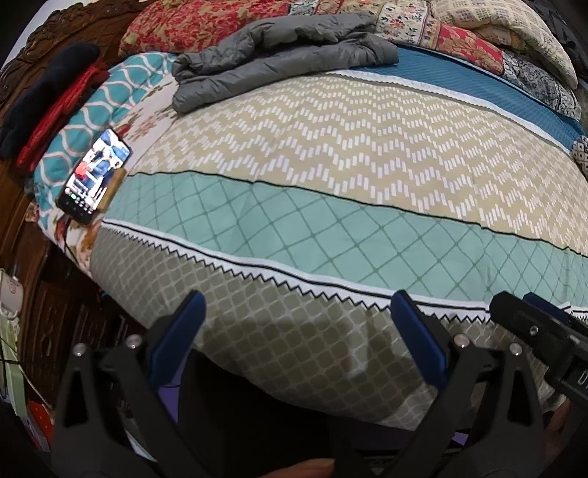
What distance is the surface at column 156, row 343 from the camera at? No need to be exact. 0.06 meters
Assess if the surface at column 452, row 265 is at a larger distance from the camera than the surface at column 455, row 182. No
What's the range from the camera to the surface at column 272, row 96? No need to be exact. 0.29 meters
I'd like to know how much farther the surface at column 146, row 87 is than the surface at column 306, row 225 from where the camera is. No need to be exact. 0.30 meters
